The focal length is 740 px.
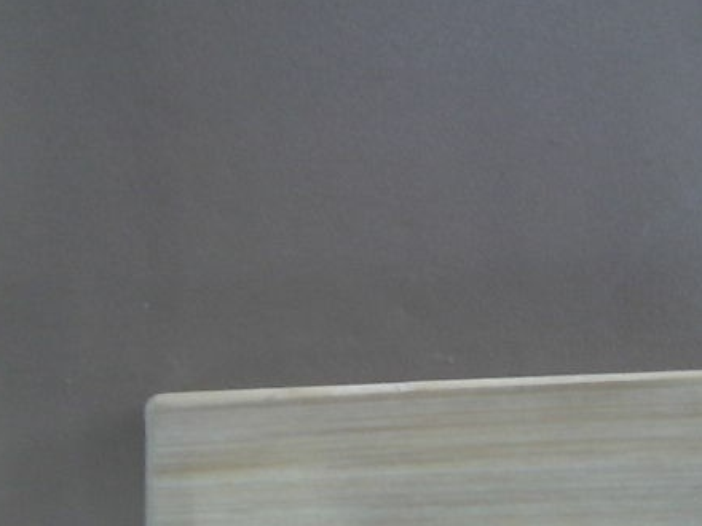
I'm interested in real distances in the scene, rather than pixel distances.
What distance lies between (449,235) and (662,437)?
7.6cm

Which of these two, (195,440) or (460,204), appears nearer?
(195,440)

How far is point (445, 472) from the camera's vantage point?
179mm

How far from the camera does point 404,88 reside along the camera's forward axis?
0.213 meters

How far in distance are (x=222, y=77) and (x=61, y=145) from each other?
5.1 cm

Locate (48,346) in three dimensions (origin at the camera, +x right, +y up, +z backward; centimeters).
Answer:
(-8.5, -2.4, -20.8)

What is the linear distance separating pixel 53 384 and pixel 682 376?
16.7 centimetres

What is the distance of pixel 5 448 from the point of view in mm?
204

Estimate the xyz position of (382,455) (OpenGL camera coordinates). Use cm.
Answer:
(0.8, -4.8, -18.0)

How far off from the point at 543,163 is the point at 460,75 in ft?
0.113

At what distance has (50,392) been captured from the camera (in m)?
0.206

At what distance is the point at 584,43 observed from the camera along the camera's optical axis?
21.2 cm

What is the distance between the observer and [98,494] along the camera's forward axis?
20.0 cm

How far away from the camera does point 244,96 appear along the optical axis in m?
0.215

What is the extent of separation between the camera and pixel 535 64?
21.2 centimetres

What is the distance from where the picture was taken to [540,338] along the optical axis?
0.655 ft

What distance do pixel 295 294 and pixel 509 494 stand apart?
0.255 ft

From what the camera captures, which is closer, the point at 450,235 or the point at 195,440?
the point at 195,440

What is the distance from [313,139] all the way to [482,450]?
98 millimetres

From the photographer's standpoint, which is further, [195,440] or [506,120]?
[506,120]

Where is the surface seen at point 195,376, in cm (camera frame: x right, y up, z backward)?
(-4.3, -3.2, -20.4)
